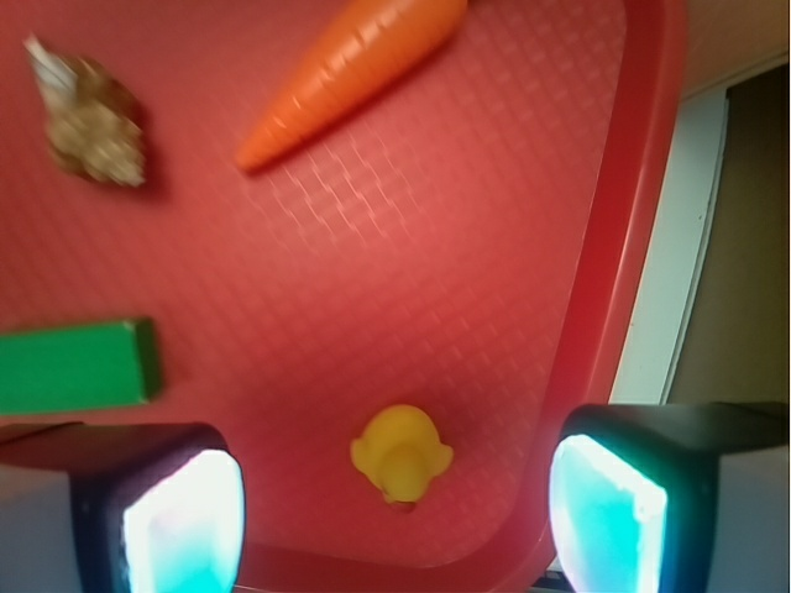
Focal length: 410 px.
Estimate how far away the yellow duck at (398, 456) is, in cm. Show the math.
Actual size ≈ 3.1 cm
Edges: (372, 483), (433, 422)
Apparent size = √((433 − 372)² + (483 − 422)²) = 86 px
Depth = focal length × actual size / apparent size = 410 × 3.1 / 86 = 14.8 cm
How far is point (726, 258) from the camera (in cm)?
15.9
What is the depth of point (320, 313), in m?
0.151
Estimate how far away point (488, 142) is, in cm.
15.0
